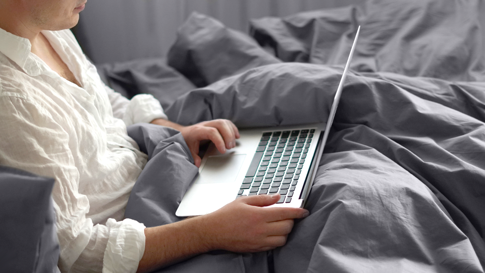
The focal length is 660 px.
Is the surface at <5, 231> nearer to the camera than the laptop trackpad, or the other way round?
surface at <5, 231>
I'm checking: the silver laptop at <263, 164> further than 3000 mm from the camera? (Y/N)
N
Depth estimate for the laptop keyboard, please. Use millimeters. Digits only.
1109
